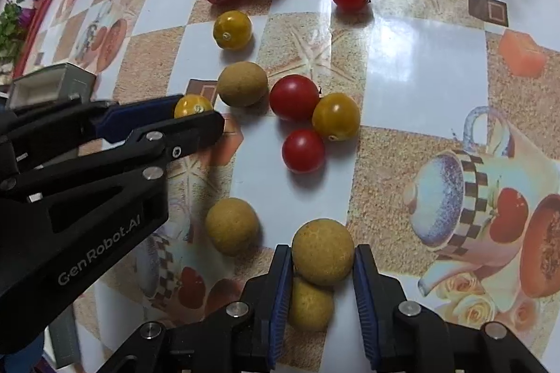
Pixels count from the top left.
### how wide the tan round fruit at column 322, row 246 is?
1 in.

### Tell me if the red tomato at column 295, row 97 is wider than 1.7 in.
No.

